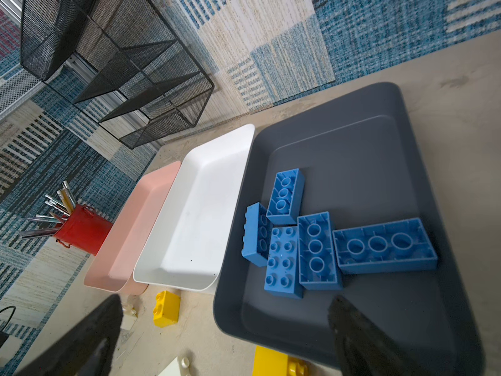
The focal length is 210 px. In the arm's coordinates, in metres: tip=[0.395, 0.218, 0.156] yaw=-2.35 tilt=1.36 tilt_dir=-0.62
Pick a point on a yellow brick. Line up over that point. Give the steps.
Yellow brick: pixel (166, 312)
Where the gripper would land: (307, 353)
Gap right in the picture ≈ -0.178 m
Gap up in the picture ≈ 0.065 m
Picture right, in the arm's axes = (cos(yaw), sin(yaw)) = (cos(-2.35), sin(-2.35)) = (-0.703, -0.711)
Picture up, in the arm's axes = (-sin(yaw), cos(yaw)) = (0.711, -0.703)
Move = gap right × picture right + gap up × picture up = -0.178 × (-0.703, -0.711) + 0.065 × (0.711, -0.703) = (0.171, 0.081) m
Target = tip + move = (0.395, 0.218) + (0.171, 0.081) = (0.566, 0.299) m
Length of the move = √(0.171² + 0.081²) = 0.189 m
Already lined up (within 0.02 m)? 0.189 ≥ 0.02, so no
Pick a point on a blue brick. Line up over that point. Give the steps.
Blue brick: pixel (385, 247)
Where the gripper would land: (307, 353)
Gap right in the picture ≈ 0.077 m
Gap up in the picture ≈ 0.060 m
Picture right, in the arm's axes = (cos(yaw), sin(yaw)) = (cos(-2.35), sin(-2.35)) = (-0.703, -0.711)
Picture up, in the arm's axes = (-sin(yaw), cos(yaw)) = (0.711, -0.703)
Move = gap right × picture right + gap up × picture up = 0.077 × (-0.703, -0.711) + 0.060 × (0.711, -0.703) = (-0.011, -0.097) m
Target = tip + move = (0.395, 0.218) + (-0.011, -0.097) = (0.384, 0.121) m
Length of the move = √((-0.011)² + (-0.097)²) = 0.098 m
Already lined up (within 0.02 m)? 0.098 ≥ 0.02, so no
